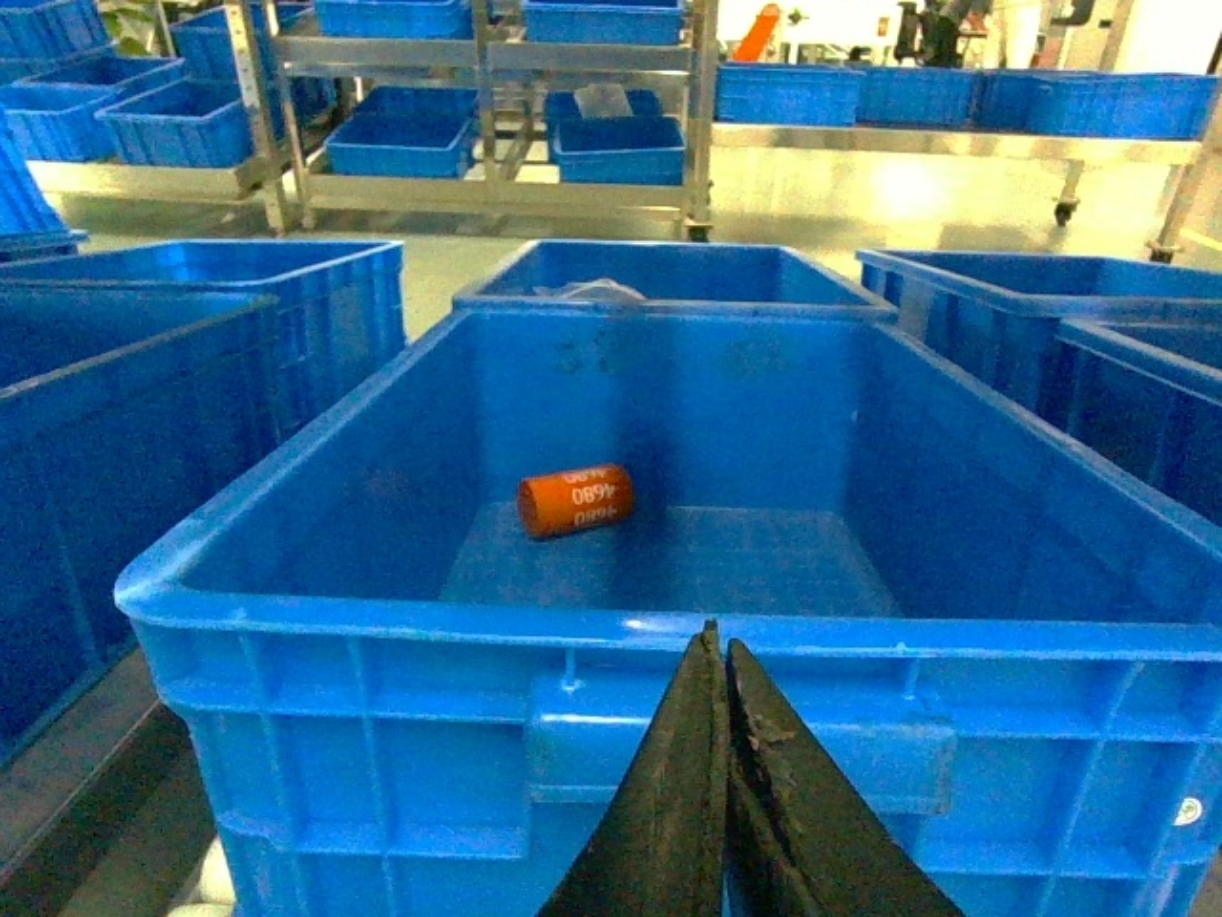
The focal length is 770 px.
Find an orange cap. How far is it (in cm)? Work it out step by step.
Location: (575, 501)
Edges: (521, 510), (632, 492)
Apparent size = √((632 - 521)² + (510 - 492)²) = 112 px
Physical size ≈ 8.5 cm
Depth = focal length · physical size / apparent size = 770 · 8.5 / 112 = 58.4 cm
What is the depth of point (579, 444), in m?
0.605
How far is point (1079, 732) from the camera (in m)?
0.193
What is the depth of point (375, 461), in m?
0.362
